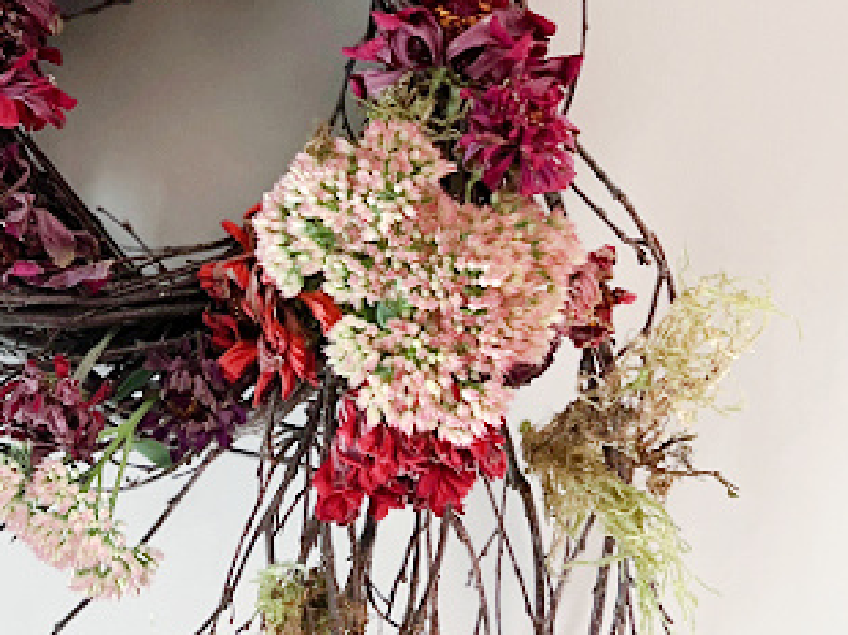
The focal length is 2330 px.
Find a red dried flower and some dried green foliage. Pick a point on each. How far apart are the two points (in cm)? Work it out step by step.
Red dried flower: pixel (400, 469), depth ≈ 77.5 cm
Dried green foliage: pixel (644, 442), depth ≈ 85.8 cm
Gap across the image ≈ 9.6 cm
Depth gap = 85.8 - 77.5 = 8.3 cm
Distance = sqrt(gap across the image^2 + depth gap^2) = sqrt(9.6^2 + 8.3^2) = 12.7 cm
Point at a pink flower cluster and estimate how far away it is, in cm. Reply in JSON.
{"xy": [419, 277], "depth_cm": 76.1}
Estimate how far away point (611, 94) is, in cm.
94.2
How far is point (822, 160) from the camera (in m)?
0.936
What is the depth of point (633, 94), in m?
0.941
